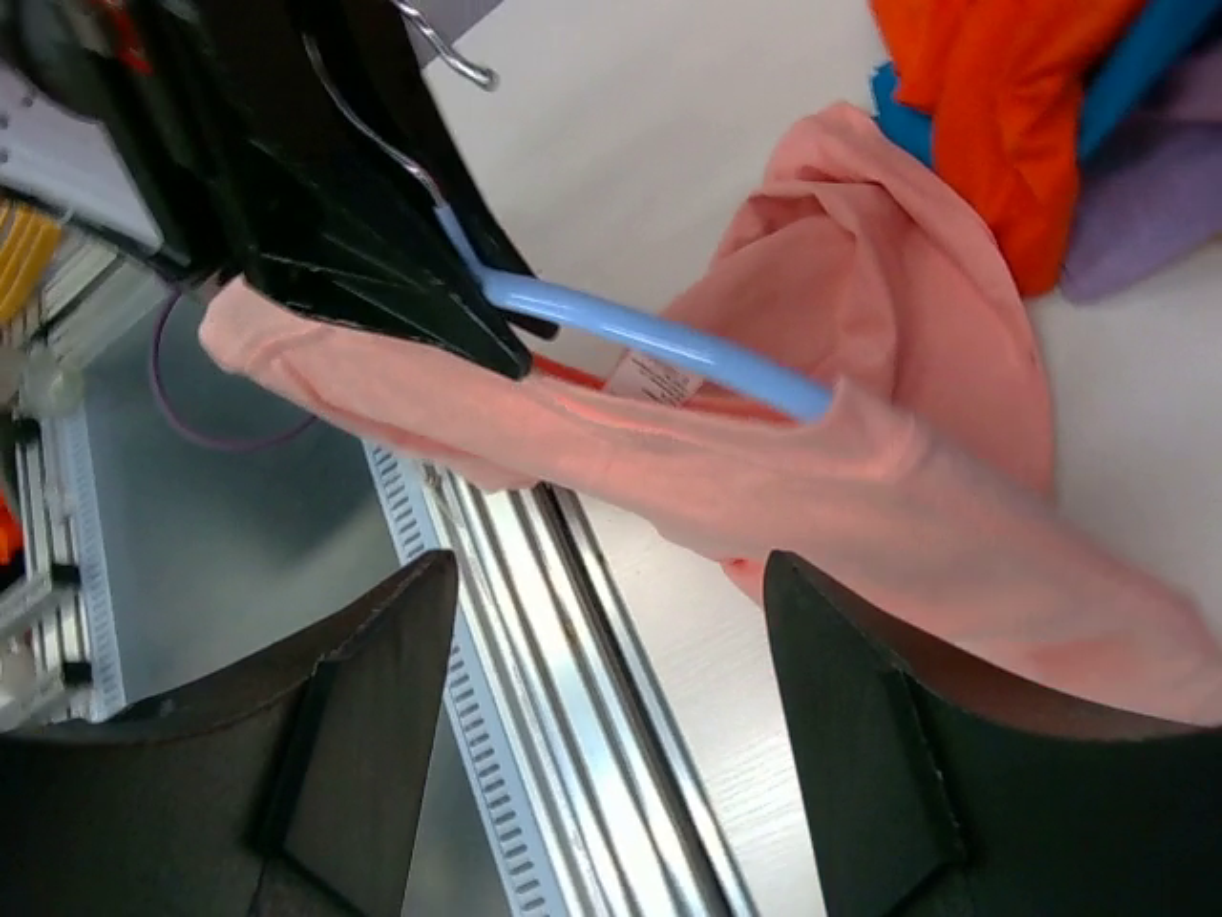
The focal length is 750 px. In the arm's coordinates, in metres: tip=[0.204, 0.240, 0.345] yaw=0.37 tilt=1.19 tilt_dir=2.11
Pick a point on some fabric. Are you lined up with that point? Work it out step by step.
Fabric: at (860, 478)
Spot straight below the gripper: (844, 640)
Error right in the image ≈ 0.044 m
Error up in the image ≈ 0.029 m
Image right, in the arm's axes = (cos(yaw), sin(yaw)) = (cos(0.37), sin(0.37)) = (0.932, 0.362)
Image up, in the arm's axes = (-sin(yaw), cos(yaw)) = (-0.362, 0.932)
Move = error right × image right + error up × image up = 0.044 × (0.932, 0.362) + 0.029 × (-0.362, 0.932) = (0.031, 0.043) m
New position = tip + move = (0.204, 0.240) + (0.031, 0.043) = (0.235, 0.283) m
Distance to move = √(0.031² + 0.043²) = 0.053 m
Lined up (within 0.02 m)? 0.053 ≥ 0.02, so no
